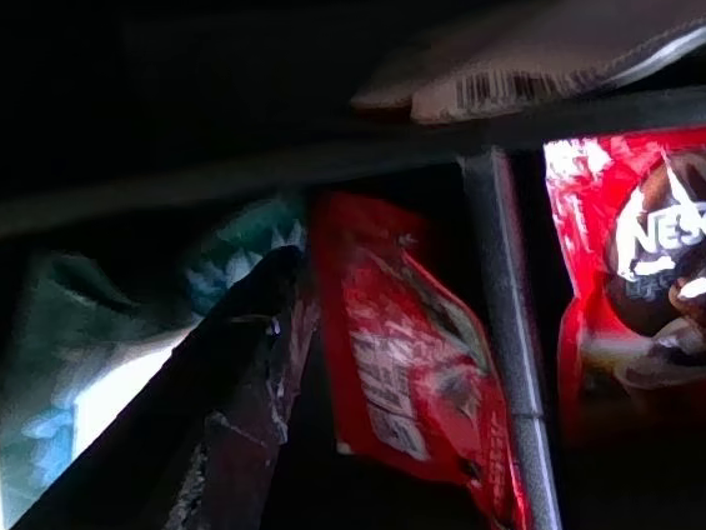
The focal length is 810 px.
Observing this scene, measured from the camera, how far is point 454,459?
0.460 ft

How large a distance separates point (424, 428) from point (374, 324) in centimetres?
2.1

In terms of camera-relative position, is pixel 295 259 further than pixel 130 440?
Yes

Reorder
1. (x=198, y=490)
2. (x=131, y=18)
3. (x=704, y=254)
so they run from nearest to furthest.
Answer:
1. (x=198, y=490)
2. (x=704, y=254)
3. (x=131, y=18)

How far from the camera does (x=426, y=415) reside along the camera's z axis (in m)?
0.142

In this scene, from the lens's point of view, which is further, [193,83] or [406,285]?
[193,83]

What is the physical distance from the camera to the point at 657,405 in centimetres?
13.7

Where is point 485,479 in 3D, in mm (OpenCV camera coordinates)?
(22, 36, 132)

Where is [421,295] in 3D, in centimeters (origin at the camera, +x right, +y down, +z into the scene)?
(1.1, 0.5, 12.8)

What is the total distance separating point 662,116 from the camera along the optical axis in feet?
0.324

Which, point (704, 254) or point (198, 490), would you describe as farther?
point (704, 254)

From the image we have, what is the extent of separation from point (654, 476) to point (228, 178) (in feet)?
0.281

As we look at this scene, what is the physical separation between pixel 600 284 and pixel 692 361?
0.075 ft

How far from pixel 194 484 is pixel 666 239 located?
3.29 inches

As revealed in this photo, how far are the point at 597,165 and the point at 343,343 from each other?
5.5 centimetres

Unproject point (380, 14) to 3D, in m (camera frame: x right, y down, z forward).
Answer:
(0.006, -0.050, 0.169)

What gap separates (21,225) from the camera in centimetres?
12.2

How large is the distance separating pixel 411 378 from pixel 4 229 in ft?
0.209

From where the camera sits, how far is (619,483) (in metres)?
0.133

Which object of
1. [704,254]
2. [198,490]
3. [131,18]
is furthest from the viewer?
[131,18]

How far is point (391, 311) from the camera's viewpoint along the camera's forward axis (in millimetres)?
135

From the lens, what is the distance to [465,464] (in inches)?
5.43

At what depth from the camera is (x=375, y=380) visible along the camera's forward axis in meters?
0.146
